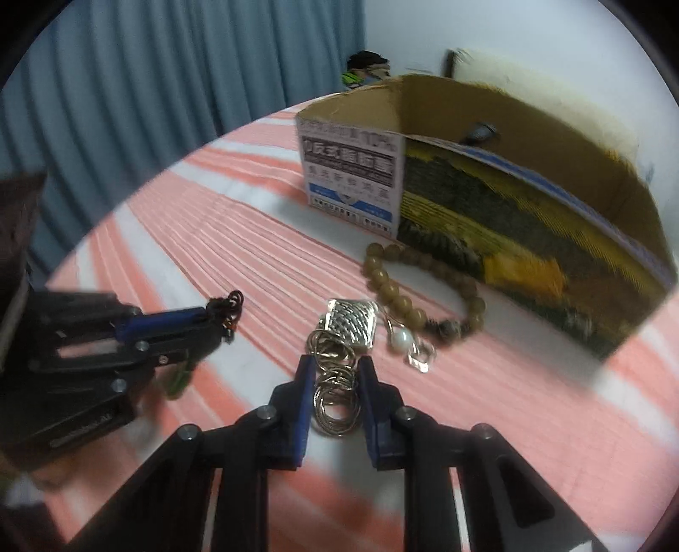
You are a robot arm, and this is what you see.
Judging by depth only, is point column 333, row 116 nearer to the viewer than the woven silver pendant at column 352, row 325?
no

Judging by depth only, is point column 410, row 118 nearer to the viewer than the small pearl charm at column 401, row 338?
no

Judging by depth only, is point column 251, row 453 nearer to the viewer than the green pendant at column 176, row 380?
yes

Judging by depth only, is point column 249, row 224 nearer to the viewer than point column 496, row 192?
no

Are the camera and point column 352, row 409 separated by more than 6 cm?
yes

How far is point column 343, row 149 from where the picture was taken?
15.7 cm

Report the point-to-point distance between the woven silver pendant at column 352, row 325 and the green pendant at column 176, row 380.
11.1 cm

